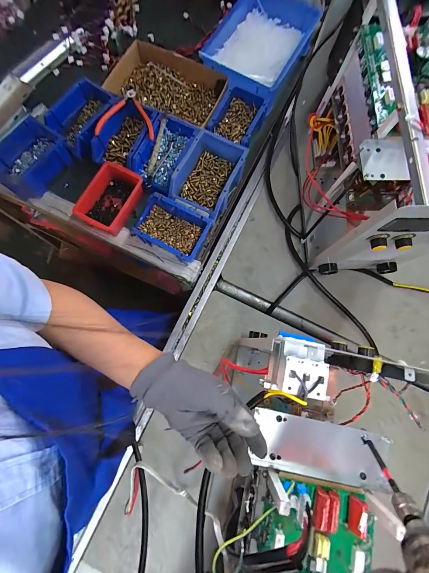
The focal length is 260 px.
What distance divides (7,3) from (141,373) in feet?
3.44

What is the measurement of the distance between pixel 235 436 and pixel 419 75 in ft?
1.94

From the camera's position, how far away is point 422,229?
1.248 feet

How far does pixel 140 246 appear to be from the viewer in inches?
23.31

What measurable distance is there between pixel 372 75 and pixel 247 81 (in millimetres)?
292

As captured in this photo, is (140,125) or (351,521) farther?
(140,125)

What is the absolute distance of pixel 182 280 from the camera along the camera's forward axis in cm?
58.4

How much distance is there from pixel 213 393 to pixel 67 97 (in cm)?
74.2

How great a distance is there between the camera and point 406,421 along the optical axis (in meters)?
0.55

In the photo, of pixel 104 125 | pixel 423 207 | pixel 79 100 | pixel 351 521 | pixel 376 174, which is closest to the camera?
pixel 351 521

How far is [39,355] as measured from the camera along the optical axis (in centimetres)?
25.8

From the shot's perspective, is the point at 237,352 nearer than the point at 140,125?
Yes

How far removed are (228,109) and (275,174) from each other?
18.9 centimetres

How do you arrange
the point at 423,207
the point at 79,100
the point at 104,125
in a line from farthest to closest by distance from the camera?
1. the point at 79,100
2. the point at 104,125
3. the point at 423,207

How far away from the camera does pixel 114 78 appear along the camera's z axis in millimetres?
623

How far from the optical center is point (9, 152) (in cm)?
59.2

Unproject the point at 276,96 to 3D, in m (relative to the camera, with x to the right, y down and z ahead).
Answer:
(0.158, -0.483, 0.650)

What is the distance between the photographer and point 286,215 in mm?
634

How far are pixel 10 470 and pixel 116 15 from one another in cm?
99.0

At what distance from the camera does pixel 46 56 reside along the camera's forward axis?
0.64m

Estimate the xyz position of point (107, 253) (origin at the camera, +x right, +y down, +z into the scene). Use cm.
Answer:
(-40.1, -12.2, 95.4)

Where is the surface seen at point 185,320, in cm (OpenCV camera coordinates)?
(-6.9, 7.9, 59.4)

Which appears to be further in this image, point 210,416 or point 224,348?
point 224,348
